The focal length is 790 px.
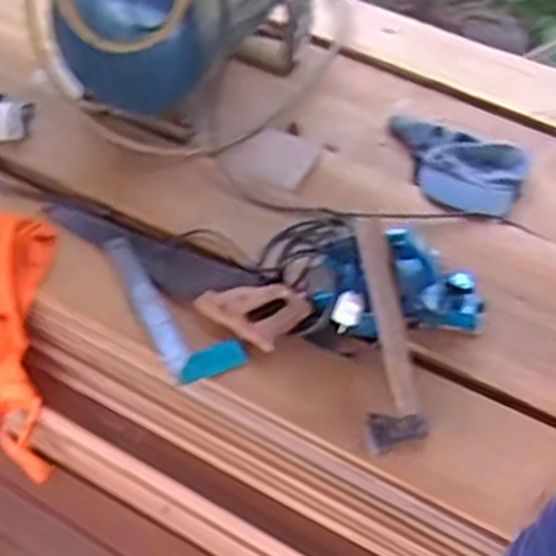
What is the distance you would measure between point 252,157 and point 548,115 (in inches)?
27.61

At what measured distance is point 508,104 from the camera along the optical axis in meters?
1.770

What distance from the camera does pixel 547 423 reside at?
1.157 meters

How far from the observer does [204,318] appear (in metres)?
1.230

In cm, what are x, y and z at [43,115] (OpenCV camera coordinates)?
(-45.3, -31.5, 150.4)

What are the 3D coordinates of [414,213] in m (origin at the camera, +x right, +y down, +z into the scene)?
(0.248, -0.118, 1.463)

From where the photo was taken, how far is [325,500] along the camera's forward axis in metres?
1.178

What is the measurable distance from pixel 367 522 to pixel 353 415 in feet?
0.540

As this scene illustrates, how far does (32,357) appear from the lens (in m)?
1.350

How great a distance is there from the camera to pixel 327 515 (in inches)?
47.09

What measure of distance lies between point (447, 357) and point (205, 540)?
1.564ft

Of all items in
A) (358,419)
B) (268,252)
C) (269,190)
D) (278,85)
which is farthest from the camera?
(278,85)

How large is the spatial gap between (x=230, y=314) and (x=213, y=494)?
277 mm

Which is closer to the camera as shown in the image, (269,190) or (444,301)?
(444,301)

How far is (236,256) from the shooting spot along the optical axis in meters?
1.344

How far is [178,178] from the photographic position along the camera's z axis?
142.2cm

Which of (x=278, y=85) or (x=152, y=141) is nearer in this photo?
(x=152, y=141)

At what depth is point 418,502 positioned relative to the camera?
1.085 m

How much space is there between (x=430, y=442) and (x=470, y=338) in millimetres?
202

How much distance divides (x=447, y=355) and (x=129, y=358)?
0.486 metres

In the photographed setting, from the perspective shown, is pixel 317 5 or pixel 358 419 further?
pixel 317 5

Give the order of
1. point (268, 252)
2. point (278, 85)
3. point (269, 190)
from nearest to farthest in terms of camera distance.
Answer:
point (268, 252), point (269, 190), point (278, 85)

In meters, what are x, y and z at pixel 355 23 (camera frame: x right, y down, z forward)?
(0.186, -0.610, 1.914)
